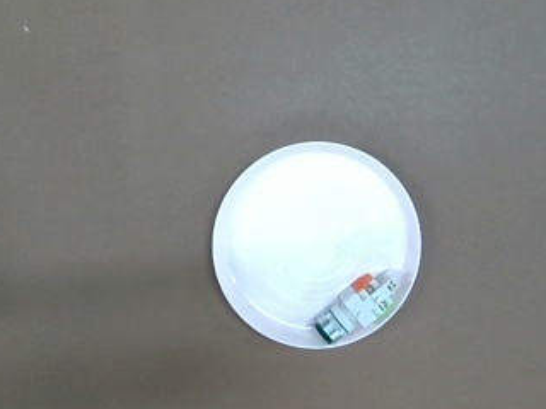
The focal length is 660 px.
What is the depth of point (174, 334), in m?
0.613
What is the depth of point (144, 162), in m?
0.593
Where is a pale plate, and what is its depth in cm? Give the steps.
Pixel: (318, 215)
Edge pixels: (270, 338), (363, 152)
Apparent size = sqrt((363 - 270)**2 + (338 - 152)**2) = 208 px
True size ~ 18.6 cm
Distance = focal length * true size / apparent size = 660 * 18.6 / 208 = 59.0 cm
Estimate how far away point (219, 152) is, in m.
0.592
